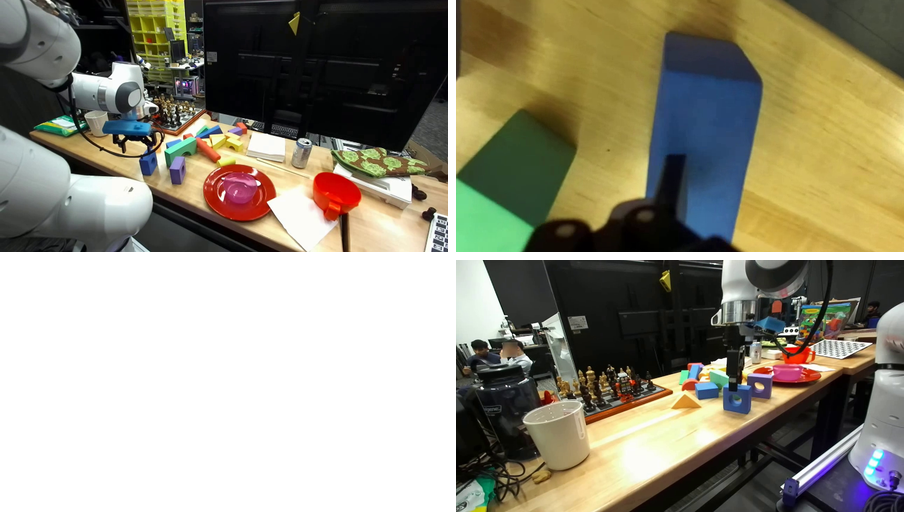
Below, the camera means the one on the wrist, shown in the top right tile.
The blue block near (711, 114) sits 15.6cm from the camera.
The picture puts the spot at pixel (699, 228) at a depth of 17.2cm.
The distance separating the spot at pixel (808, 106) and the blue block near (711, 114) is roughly 10.0cm.
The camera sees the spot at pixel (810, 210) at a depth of 26.0cm.
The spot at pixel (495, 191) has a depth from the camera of 17.4cm.
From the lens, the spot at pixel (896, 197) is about 25.8cm away.
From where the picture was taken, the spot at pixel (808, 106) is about 23.6cm away.
